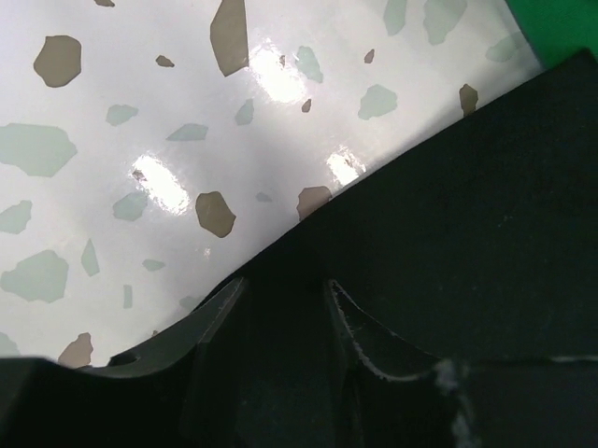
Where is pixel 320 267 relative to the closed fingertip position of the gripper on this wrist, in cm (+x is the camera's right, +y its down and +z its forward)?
(1.4, -0.8, 0.2)

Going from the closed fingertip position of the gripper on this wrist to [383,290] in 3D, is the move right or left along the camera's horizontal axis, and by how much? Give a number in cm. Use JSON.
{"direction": "right", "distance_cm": 4.1}

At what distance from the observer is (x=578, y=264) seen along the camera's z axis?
0.500ft

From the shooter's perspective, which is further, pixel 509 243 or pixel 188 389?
pixel 509 243

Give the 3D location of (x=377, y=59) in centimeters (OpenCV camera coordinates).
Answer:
(2.7, -6.2, 13.3)

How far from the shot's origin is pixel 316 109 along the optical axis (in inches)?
5.38

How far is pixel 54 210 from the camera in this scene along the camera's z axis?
0.457 ft

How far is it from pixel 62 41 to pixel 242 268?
0.340 ft

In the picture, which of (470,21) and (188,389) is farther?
(470,21)

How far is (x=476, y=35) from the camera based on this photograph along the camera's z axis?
0.13 m

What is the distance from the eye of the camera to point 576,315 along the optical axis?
0.16m

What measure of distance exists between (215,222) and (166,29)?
0.234 feet

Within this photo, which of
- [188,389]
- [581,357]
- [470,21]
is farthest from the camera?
[581,357]

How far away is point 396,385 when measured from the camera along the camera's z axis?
42 millimetres

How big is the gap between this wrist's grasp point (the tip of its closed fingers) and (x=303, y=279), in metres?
0.009

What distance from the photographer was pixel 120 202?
0.460 ft

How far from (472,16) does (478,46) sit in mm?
11

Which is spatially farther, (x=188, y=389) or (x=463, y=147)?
(x=463, y=147)

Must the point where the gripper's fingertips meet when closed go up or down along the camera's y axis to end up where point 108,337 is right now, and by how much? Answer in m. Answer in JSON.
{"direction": "down", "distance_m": 0.023}

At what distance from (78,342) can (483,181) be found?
180 millimetres

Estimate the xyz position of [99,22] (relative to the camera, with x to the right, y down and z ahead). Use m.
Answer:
(-0.071, -0.071, 0.125)

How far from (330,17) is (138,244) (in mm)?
112

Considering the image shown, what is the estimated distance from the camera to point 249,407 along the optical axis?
0.537ft

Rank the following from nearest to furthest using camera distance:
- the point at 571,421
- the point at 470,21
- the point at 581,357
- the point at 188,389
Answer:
the point at 571,421, the point at 188,389, the point at 470,21, the point at 581,357

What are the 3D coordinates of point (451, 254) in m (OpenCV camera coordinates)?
(0.061, 0.011, 0.150)

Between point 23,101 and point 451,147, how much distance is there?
15.9 cm

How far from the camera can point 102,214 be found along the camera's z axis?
0.14m
